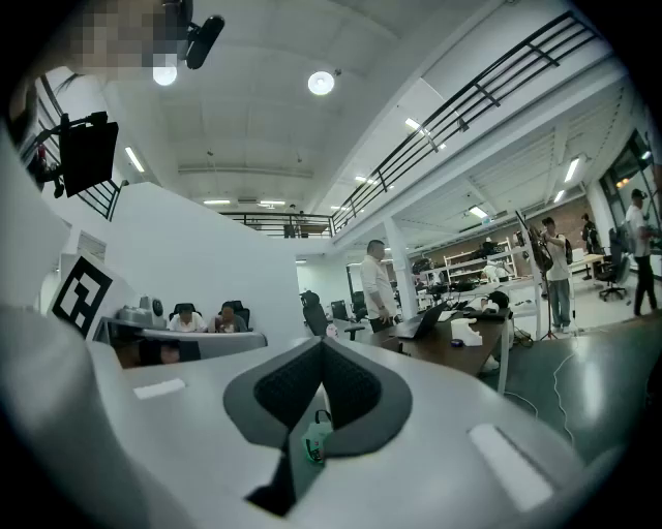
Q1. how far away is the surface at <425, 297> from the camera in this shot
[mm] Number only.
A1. 2489

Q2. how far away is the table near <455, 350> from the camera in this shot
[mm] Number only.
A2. 541

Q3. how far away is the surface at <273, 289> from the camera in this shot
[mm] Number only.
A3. 2589

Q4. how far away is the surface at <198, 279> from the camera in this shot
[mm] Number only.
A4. 2019

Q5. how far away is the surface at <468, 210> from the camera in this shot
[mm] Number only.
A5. 2811

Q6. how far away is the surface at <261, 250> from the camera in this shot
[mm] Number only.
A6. 2670

